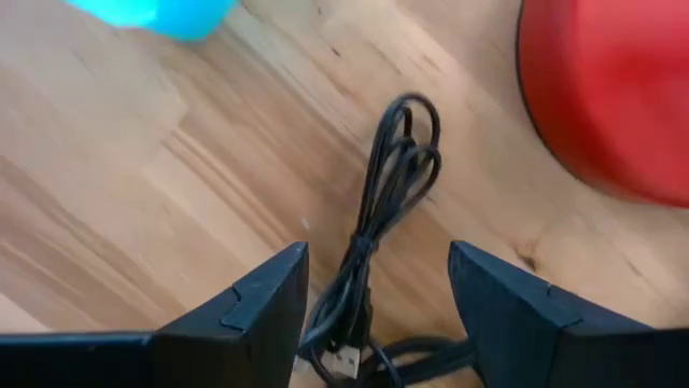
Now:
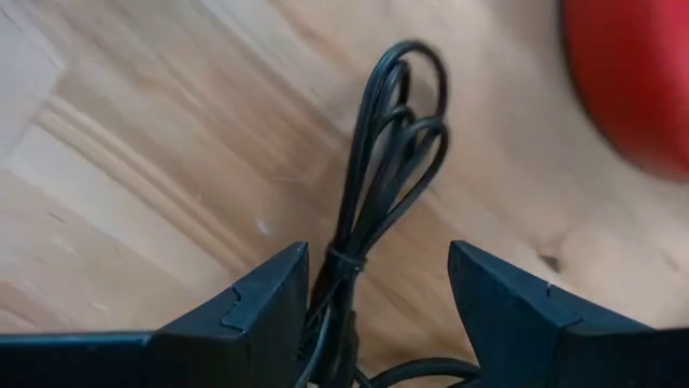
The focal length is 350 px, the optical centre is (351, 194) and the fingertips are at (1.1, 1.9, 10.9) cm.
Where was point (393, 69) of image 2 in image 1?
[398, 112]
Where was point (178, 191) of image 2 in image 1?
[249, 195]
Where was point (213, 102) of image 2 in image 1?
[277, 134]
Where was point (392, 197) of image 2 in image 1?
[399, 201]
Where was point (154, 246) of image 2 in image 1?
[227, 233]
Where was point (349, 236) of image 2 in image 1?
[366, 226]
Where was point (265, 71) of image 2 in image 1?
[313, 114]
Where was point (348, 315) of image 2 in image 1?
[364, 288]
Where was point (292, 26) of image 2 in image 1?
[333, 85]
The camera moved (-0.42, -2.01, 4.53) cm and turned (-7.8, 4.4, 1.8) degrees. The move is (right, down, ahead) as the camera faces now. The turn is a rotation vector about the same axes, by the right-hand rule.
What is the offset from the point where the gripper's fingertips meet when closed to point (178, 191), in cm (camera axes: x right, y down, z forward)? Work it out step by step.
Same point in image 1: (249, 195)
Lens distortion: small
Without the rotation = (249, 195) rotated by (7.8, -4.4, -1.8) degrees = (217, 150)
Shift in y = 150 - 191 = -41 px
Pixels from centre = 150 - 194 = -44 px
Depth = (focal length * move down - pixels from centre * move ahead) / shift = (350 * (-2.01) - (-44) * 4.53) / (-41) = (-703.5 - (-199.32)) / (-41) = -504.18 / (-41) = 12.3 cm
Right of the camera = (x - centre x) * depth / focal length = (178 - 351) * 12.3 / 350 = -6.1 cm
Down from the camera = (y - centre y) * depth / focal length = (191 - 194) * 12.3 / 350 = -0.1 cm
From the fingertips = (right, down, depth) - fingertips = (-6.1, -0.1, 12.3) - (1.1, 1.9, 10.9) = (-7.2, -2.0, 1.4) cm
Between the fingers? no
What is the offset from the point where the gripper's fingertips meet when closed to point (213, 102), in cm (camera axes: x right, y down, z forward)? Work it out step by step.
Same point in image 1: (277, 134)
Lens distortion: small
Without the rotation = (277, 134) rotated by (7.8, -4.4, -1.8) degrees = (243, 85)
Shift in x = 243 - 213 = 30 px
Pixels from centre = 243 - 351 = -108 px
Depth = (focal length * move right - pixels from centre * move ahead) / shift = (350 * (-0.42) - (-108) * 4.53) / 30 = (-147 - (-489.24)) / 30 = 342.24 / 30 = 11.4 cm
Right of the camera = (x - centre x) * depth / focal length = (213 - 351) * 11.4 / 350 = -4.5 cm
Down from the camera = (y - centre y) * depth / focal length = (102 - 194) * 11.4 / 350 = -3.0 cm
From the fingertips = (right, down, depth) - fingertips = (-4.5, -3.0, 11.4) - (1.1, 1.9, 10.9) = (-5.6, -4.9, 0.5) cm
Between the fingers? no
